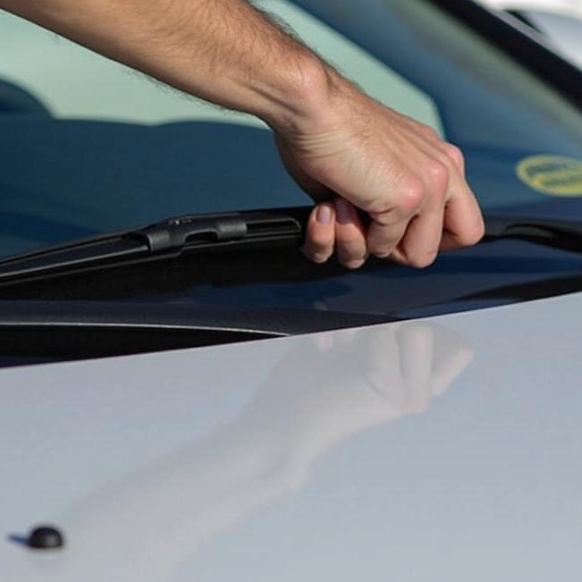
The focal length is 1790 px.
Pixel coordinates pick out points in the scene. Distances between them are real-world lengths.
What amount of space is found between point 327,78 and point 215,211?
0.22m

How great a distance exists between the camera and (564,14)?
2.77 metres

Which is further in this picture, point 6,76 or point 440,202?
point 6,76

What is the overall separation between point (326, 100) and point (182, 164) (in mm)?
330

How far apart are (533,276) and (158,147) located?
47cm

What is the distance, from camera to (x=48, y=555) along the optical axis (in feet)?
3.88

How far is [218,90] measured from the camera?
5.49 feet

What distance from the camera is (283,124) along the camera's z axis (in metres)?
1.71

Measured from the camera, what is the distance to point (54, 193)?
1.89 m

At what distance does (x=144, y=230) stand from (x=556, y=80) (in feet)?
2.33

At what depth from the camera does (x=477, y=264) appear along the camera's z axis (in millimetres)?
1824

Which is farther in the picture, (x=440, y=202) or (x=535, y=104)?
(x=535, y=104)

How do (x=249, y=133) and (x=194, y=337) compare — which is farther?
(x=249, y=133)

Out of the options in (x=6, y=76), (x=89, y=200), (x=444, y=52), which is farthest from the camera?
(x=6, y=76)

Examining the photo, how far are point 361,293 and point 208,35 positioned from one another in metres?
0.29

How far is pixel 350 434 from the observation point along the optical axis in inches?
54.3

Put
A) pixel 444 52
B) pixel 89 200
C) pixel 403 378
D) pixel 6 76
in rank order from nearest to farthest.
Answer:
pixel 403 378 → pixel 89 200 → pixel 444 52 → pixel 6 76

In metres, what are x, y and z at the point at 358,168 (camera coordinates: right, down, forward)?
(0.06, -0.12, 1.70)

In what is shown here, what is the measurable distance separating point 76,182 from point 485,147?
50 cm

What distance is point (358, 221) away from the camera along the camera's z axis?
1.75 m

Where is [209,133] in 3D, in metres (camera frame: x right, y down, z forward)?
(-0.09, -0.18, 2.06)

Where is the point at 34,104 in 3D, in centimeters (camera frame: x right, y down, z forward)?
(-34, -24, 234)

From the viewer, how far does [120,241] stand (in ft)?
5.58
